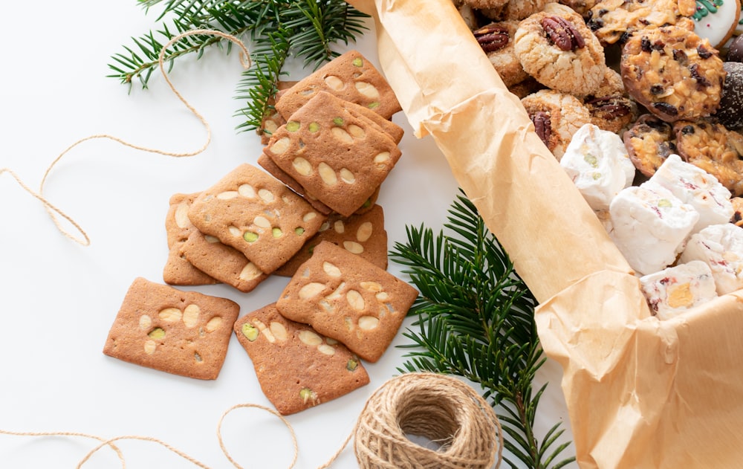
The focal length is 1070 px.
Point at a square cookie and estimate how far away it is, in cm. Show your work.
Pixel: (348, 300)
Endpoints: (293, 276), (401, 322)
Span in pixels = √((401 − 293)² + (322 − 276)²) = 117 px
Actual span ≈ 6.2 cm
Depth = focal length × actual span / span in pixels = 1070 × 6.2 / 117 = 56.7 cm
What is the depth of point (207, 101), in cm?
62.7
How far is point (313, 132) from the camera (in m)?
0.58
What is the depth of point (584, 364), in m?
0.48
